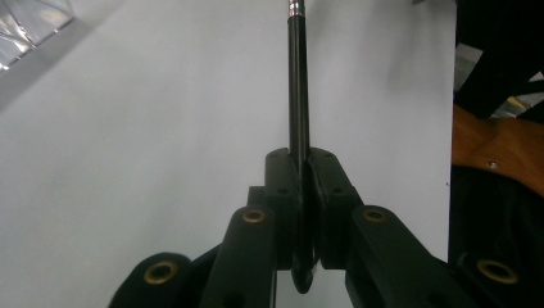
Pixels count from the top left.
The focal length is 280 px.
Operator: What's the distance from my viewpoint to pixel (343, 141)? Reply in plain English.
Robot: About 0.201m from the camera.
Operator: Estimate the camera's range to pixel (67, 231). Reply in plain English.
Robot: 0.140m, roughly.
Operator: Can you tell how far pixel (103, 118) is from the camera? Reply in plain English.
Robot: It's 0.175m away.
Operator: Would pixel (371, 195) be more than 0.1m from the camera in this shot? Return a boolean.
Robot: True
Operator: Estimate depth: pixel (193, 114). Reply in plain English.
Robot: 0.189m from the camera.
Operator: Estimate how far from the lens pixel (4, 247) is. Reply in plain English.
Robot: It's 0.132m away.
